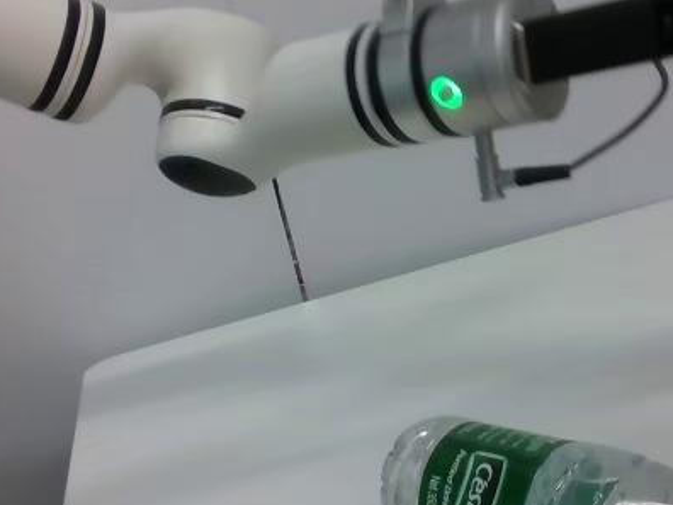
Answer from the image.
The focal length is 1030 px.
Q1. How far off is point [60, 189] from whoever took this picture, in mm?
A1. ~827 millimeters.

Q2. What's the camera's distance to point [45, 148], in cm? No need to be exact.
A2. ~82 centimeters.

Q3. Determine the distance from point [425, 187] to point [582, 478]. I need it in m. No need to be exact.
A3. ~0.55 meters.

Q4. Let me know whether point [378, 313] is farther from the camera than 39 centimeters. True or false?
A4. True.

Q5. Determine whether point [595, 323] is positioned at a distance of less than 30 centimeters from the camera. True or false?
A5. False.

